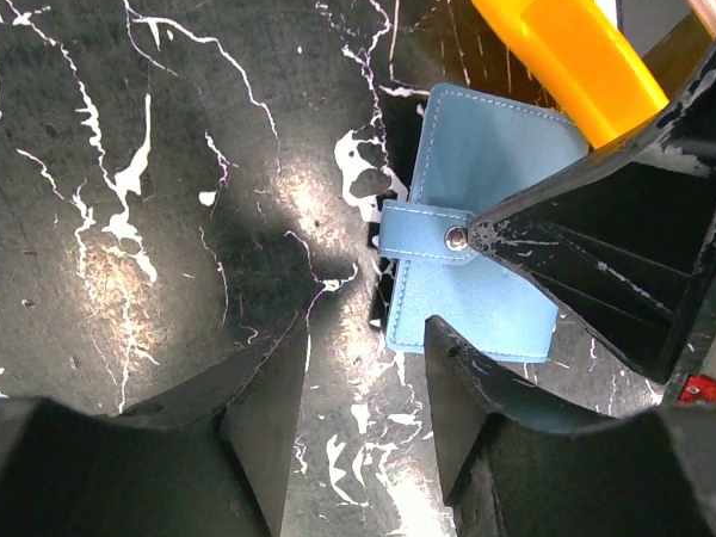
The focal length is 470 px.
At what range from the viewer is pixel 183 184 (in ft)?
0.55

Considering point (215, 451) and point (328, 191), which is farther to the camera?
point (328, 191)

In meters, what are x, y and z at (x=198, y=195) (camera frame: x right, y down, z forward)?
(-0.058, -0.027, 0.170)

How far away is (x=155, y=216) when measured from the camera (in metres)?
0.17

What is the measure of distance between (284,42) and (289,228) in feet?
0.22

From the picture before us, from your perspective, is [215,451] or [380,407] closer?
[215,451]

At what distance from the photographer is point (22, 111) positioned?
0.15m

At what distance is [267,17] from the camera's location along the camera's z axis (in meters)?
0.17

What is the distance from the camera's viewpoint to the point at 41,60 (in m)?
0.15

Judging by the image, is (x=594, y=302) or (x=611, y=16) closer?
(x=594, y=302)

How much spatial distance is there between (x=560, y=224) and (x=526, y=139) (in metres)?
0.06

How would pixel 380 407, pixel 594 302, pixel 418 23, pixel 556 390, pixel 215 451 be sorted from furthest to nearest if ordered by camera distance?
pixel 556 390 → pixel 380 407 → pixel 418 23 → pixel 594 302 → pixel 215 451

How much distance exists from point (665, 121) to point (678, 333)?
0.05 m

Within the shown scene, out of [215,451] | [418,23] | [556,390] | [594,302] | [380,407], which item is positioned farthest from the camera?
[556,390]

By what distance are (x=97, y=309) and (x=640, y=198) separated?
0.574 ft

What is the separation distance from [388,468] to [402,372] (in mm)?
46

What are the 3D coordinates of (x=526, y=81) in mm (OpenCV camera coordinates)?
(73, -80, 197)

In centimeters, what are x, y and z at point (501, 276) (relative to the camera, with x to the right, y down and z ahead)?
(5.9, 0.3, 19.0)

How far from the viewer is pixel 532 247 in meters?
0.15

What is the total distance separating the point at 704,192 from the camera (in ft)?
0.33

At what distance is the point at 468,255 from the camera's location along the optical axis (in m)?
0.18

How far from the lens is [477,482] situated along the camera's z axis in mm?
77

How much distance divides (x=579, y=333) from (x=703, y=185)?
14.3cm
